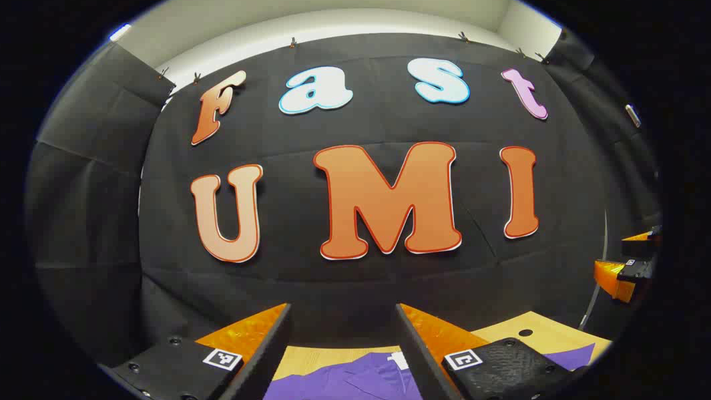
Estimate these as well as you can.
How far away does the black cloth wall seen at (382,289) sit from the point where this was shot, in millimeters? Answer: 556 millimeters.
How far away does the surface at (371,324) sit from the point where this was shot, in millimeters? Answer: 571 millimeters.
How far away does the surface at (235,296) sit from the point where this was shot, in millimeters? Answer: 577 millimeters.
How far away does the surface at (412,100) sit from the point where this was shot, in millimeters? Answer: 586 millimeters.
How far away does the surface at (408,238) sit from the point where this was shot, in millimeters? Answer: 536 millimeters.
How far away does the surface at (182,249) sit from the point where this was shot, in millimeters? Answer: 575 millimeters.
